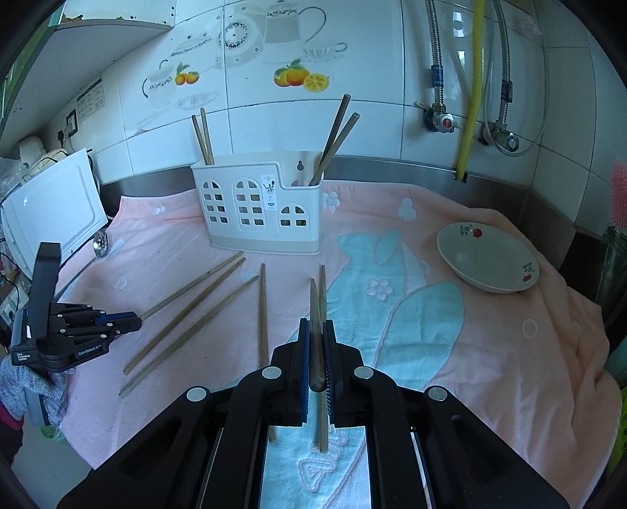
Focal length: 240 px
Need to know the nearer one: pixel column 253, row 150 or the white utensil holder located at column 261, row 213.
Answer: the white utensil holder located at column 261, row 213
Give the range difference of the shallow flowered dish located at column 488, row 257 relative to the pink towel located at column 490, row 352. (in centimeters)
Answer: roughly 12 centimetres
If I drew a straight line from the shallow flowered dish located at column 488, row 257 to the white utensil holder located at column 261, row 213, how long would it be in centimeters?
Answer: roughly 37 centimetres
Which has the lower depth value, pixel column 356, row 334 or pixel column 316, row 145?
Answer: pixel column 356, row 334
From pixel column 301, row 110, how far is pixel column 487, row 240 in centimeters?
Answer: roughly 41 centimetres
How far is pixel column 487, row 240 from me, looking through this camera in centimeters?
Answer: roughly 35 centimetres
how about pixel column 412, row 316, is it farther than 17 centimetres from the camera
Return a boolean.
Answer: true
